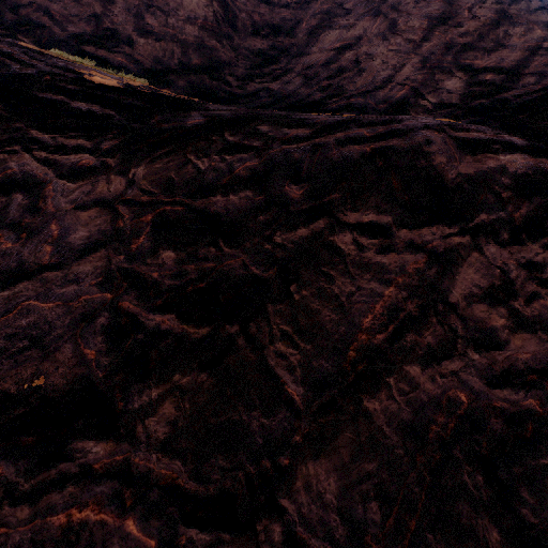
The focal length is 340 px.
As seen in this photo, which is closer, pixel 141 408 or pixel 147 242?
pixel 141 408

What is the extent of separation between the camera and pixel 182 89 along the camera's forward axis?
6463mm

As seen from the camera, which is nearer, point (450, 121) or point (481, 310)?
point (481, 310)

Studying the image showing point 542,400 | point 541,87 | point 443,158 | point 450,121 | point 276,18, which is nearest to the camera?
point 542,400

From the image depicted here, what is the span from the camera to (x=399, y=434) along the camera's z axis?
1792 mm

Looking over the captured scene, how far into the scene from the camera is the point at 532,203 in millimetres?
2506

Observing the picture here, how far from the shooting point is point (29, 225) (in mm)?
2591

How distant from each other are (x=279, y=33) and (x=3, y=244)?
308 inches

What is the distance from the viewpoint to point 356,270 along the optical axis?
241 centimetres

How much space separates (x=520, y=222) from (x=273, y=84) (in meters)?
6.02

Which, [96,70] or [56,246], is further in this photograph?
[96,70]

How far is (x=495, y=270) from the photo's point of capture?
230 cm

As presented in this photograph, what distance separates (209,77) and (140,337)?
6.56 meters

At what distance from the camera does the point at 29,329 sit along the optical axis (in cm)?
210

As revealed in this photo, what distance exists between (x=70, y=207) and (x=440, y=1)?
309 inches

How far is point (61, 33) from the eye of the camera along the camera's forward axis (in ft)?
20.7

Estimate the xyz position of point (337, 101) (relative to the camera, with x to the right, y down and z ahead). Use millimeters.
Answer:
(1111, -2997, 5642)

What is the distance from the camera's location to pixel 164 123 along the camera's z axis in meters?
3.61

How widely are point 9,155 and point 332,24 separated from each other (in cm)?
724

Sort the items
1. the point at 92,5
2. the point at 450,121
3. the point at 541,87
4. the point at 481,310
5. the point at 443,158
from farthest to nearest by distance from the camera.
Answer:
the point at 92,5 > the point at 541,87 > the point at 450,121 > the point at 443,158 > the point at 481,310

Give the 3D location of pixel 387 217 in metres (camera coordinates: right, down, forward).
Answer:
(0.90, -0.45, 2.61)

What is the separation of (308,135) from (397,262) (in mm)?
1701

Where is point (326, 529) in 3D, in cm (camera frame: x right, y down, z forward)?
(24, 110, 157)
